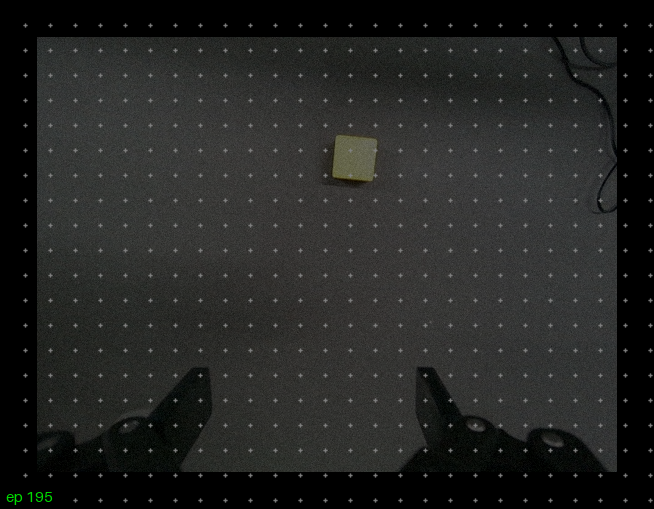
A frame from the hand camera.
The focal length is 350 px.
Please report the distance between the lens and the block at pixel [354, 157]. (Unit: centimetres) 42.1 centimeters
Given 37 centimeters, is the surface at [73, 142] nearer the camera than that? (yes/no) no
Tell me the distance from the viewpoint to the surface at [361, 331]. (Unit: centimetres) 51.7 centimeters
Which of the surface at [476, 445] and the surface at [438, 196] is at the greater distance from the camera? the surface at [438, 196]
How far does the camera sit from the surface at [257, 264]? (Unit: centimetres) 50.0 centimeters
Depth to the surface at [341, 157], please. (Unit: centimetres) 42.1 centimeters
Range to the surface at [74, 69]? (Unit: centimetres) 45.4 centimeters
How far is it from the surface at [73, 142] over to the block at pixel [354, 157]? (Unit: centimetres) 38.3 centimeters
